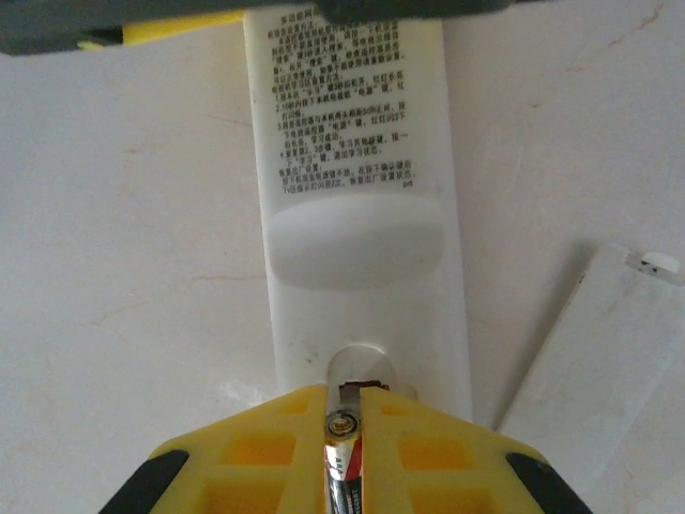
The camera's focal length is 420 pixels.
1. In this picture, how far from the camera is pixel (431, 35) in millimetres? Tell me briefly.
The camera sees pixel (431, 35) at a depth of 93 mm.
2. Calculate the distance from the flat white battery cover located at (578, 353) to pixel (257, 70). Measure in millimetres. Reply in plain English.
Straight-line distance, the flat white battery cover located at (578, 353) to pixel (257, 70): 103 mm.
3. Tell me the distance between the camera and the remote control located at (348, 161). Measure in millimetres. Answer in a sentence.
The distance between the lens and the remote control located at (348, 161) is 96 mm.
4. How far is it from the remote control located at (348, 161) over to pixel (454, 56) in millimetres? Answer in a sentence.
The remote control located at (348, 161) and pixel (454, 56) sit about 42 mm from each other.
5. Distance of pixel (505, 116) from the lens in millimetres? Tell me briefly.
Along the camera's viewing axis, pixel (505, 116) is 105 mm out.
